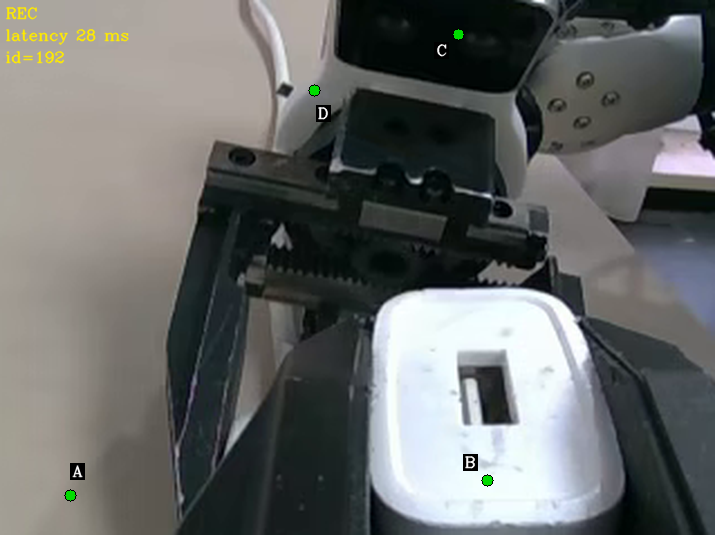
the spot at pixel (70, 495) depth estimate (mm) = 198
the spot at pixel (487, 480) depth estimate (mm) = 74
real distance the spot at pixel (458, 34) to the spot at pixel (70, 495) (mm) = 130
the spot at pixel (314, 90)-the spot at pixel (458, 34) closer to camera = spot at pixel (458, 34)
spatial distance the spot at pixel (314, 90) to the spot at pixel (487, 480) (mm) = 138
